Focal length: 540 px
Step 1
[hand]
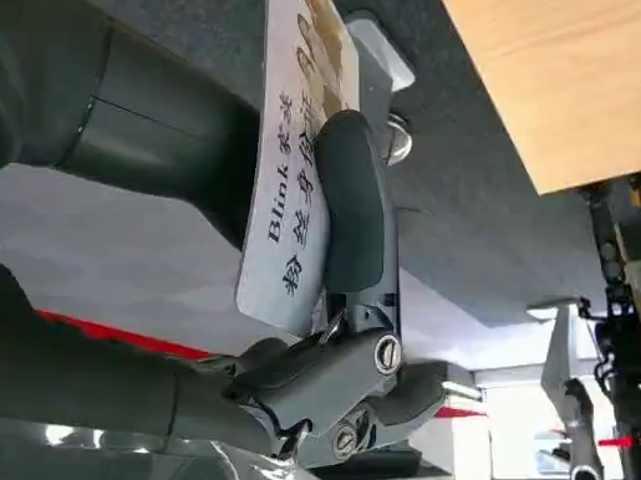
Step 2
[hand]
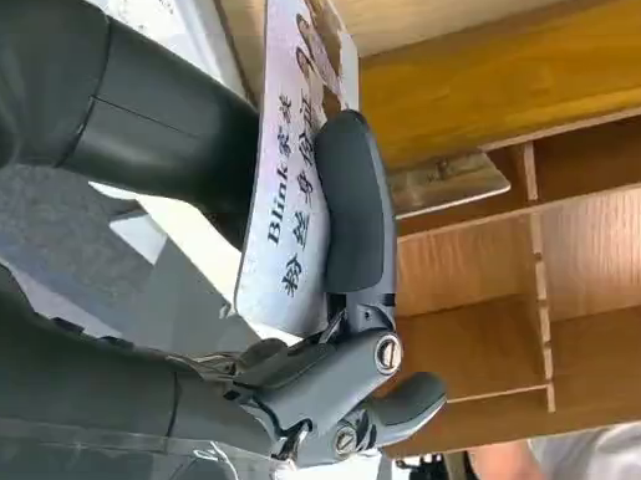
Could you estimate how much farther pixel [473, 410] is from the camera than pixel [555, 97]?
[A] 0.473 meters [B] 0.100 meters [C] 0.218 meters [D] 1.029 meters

[B] 0.100 meters

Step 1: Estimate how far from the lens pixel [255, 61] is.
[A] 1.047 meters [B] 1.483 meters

[B] 1.483 meters

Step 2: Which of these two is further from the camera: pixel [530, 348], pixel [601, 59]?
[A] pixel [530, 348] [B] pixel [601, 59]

[A] pixel [530, 348]

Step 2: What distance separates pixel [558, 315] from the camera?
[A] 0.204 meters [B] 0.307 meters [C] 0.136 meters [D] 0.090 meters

[B] 0.307 meters

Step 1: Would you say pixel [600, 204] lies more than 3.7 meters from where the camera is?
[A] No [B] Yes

[A] No

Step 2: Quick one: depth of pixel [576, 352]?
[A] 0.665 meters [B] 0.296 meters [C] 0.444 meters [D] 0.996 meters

[B] 0.296 meters

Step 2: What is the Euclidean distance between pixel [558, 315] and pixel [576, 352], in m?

0.023 meters

